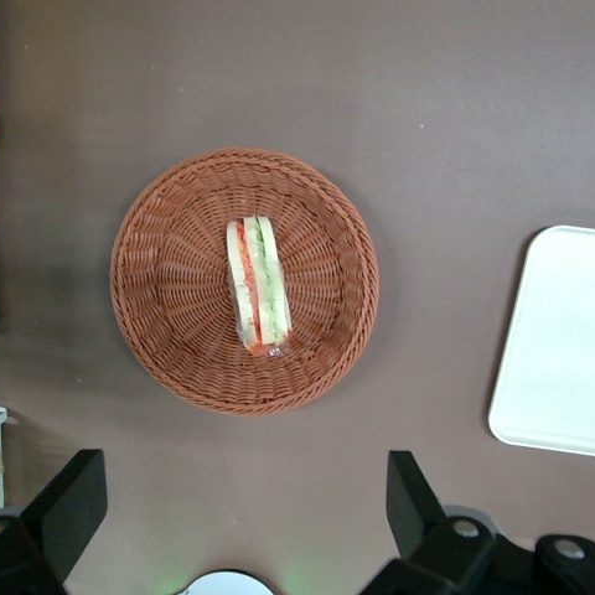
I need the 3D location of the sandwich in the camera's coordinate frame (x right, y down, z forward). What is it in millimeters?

(-33, -44, 491)

